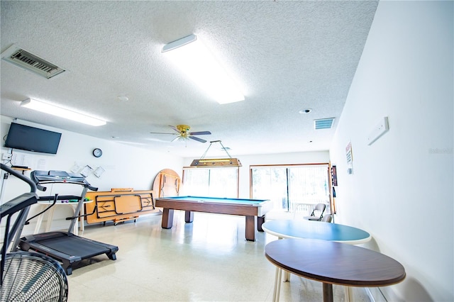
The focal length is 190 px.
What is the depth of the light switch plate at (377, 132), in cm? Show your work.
Edges: (388, 120), (367, 143)
Physical size ≈ 25.0 cm
Size in the image = √((388 - 367)² + (143 - 120)²) = 31 px
Distance = focal length × physical size / size in the image = 190 × 25.0 / 31 = 153.2 cm
